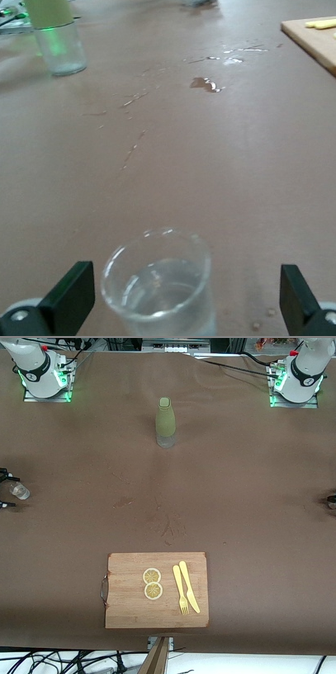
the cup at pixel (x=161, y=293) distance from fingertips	1.5 inches
